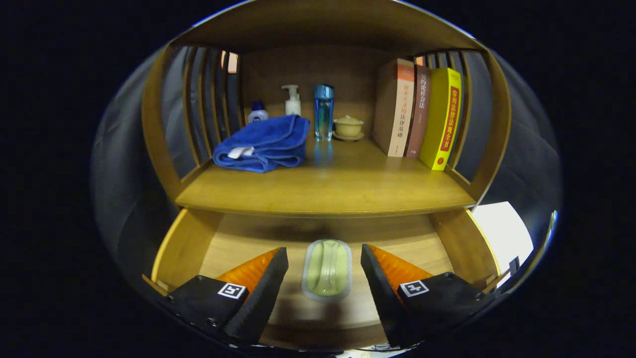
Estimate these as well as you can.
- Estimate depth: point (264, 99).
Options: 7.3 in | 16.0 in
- 16.0 in
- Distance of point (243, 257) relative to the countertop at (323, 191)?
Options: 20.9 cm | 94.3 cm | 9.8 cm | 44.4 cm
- 20.9 cm
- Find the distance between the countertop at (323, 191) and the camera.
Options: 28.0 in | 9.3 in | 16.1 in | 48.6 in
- 9.3 in
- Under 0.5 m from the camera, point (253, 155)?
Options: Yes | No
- Yes
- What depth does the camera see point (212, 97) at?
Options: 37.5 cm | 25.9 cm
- 25.9 cm
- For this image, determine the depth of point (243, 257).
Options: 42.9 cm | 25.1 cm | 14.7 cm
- 25.1 cm
